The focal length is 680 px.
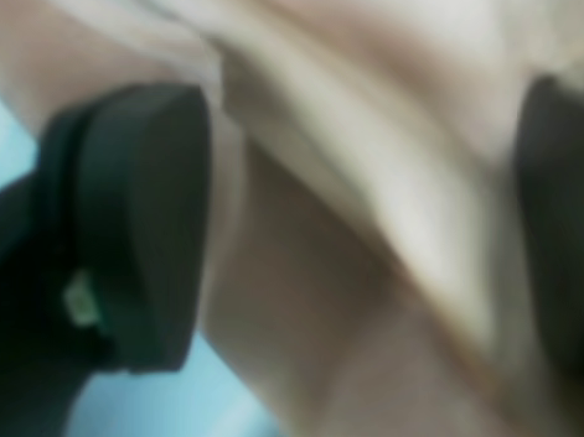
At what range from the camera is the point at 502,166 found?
0.375 ft

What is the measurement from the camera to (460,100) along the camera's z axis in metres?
0.12

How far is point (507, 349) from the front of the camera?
117 mm

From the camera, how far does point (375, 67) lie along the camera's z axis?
12.2 cm

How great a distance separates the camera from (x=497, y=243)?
0.12m

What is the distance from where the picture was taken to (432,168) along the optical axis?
118mm

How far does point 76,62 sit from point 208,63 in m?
0.04

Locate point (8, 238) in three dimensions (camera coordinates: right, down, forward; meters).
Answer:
(-0.031, 0.002, 0.079)

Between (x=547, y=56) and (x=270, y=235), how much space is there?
0.06 metres

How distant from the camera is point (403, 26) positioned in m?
0.12

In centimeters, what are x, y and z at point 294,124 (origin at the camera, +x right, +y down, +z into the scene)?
(0.1, -1.8, 12.8)

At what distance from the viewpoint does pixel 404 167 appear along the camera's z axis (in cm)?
12.0

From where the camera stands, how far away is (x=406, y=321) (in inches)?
5.08

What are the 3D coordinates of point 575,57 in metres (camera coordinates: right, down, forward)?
(0.046, -0.026, 0.105)
